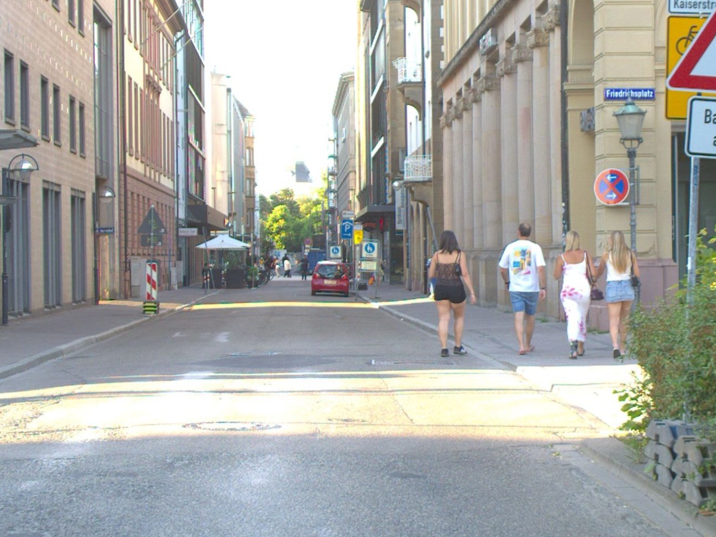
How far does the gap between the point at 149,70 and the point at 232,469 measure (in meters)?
63.6

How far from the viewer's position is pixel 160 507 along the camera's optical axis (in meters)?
11.1

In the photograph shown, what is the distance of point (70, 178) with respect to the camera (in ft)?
165

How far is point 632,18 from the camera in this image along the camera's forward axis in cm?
3135

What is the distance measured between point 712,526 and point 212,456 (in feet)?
15.0

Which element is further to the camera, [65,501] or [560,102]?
[560,102]

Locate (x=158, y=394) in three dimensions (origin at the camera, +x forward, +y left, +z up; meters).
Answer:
(19.05, 1.98, -1.25)

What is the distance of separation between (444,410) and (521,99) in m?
28.9

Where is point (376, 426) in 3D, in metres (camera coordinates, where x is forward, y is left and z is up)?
(15.64, -0.15, -1.28)

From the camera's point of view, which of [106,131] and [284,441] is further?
[106,131]

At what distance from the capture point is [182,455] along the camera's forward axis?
44.9 ft

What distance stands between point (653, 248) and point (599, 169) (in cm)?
438

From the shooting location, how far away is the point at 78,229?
5199 cm

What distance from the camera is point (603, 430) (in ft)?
51.5

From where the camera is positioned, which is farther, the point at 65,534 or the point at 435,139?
the point at 435,139

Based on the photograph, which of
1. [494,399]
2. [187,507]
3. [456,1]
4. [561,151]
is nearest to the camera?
[187,507]

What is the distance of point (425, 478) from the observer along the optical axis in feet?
40.7

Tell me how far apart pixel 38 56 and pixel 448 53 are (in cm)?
2769

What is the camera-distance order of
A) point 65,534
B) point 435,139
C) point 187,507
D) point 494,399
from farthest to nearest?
point 435,139
point 494,399
point 187,507
point 65,534

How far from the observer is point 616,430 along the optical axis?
619 inches

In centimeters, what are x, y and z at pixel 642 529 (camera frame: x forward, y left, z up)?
(1046, -155, -141)

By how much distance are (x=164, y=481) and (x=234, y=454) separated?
1.50m

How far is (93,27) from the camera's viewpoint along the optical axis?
5570cm
